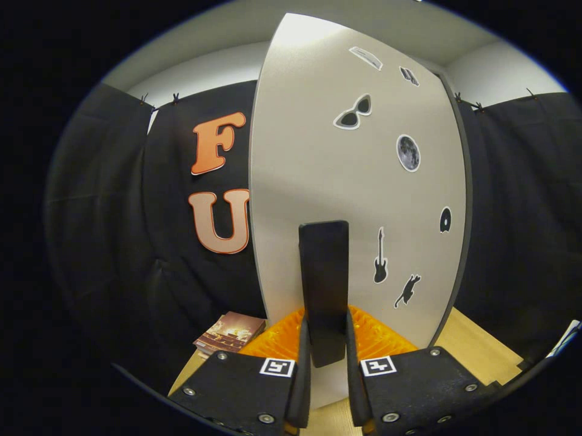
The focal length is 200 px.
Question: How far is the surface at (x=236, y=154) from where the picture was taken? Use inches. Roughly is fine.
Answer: about 27 in

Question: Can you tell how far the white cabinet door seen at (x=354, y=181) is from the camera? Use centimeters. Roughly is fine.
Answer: about 15 cm

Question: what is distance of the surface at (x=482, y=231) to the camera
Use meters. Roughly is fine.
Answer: about 0.71 m

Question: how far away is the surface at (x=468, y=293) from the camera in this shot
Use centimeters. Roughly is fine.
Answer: about 74 cm

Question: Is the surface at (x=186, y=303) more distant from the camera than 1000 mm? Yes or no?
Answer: no

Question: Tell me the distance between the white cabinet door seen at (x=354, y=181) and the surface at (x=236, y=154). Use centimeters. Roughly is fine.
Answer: about 65 cm

